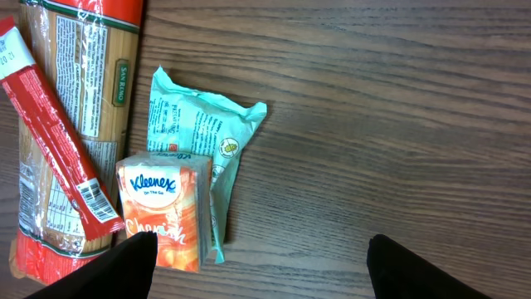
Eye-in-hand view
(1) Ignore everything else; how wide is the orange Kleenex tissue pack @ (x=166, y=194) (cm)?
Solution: around 5.2 centimetres
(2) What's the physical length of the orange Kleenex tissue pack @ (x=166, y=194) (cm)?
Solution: around 7.7 centimetres
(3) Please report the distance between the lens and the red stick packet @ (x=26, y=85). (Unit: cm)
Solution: around 17.6 centimetres
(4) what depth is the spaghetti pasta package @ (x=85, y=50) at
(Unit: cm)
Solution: around 17.3 centimetres
